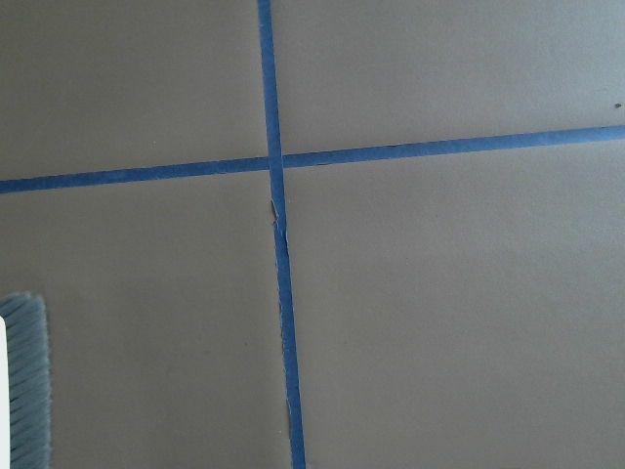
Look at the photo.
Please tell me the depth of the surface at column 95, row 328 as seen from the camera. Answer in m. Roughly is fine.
About 0.34m
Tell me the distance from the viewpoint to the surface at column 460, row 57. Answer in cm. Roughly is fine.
About 34cm
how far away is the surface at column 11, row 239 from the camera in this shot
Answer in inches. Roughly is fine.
About 14in
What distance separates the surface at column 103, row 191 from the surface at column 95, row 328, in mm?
About 104mm
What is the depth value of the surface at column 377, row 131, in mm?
About 340mm
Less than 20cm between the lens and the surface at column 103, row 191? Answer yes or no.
No
